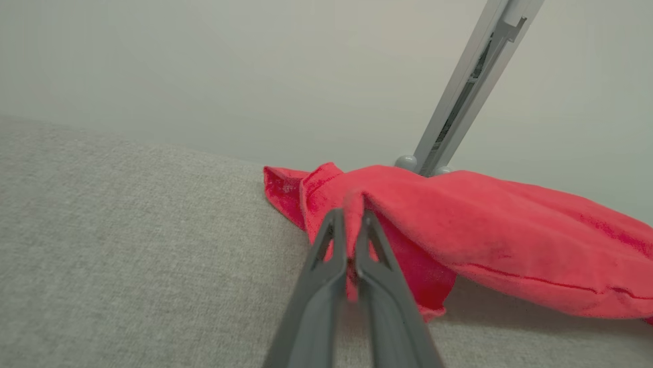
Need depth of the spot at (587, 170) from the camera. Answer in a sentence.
In camera coordinates, the spot at (587, 170) has a depth of 58.2 centimetres.

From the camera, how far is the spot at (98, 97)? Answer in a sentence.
The camera is separated from the spot at (98, 97) by 55.2 centimetres.

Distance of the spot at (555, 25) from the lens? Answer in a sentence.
The distance between the lens and the spot at (555, 25) is 44.2 centimetres.

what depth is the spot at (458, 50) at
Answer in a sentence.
The range from the camera to the spot at (458, 50) is 48.3 centimetres.

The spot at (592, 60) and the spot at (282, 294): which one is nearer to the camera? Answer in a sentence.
Of the two, the spot at (592, 60) and the spot at (282, 294), the one nearest the camera is the spot at (282, 294).

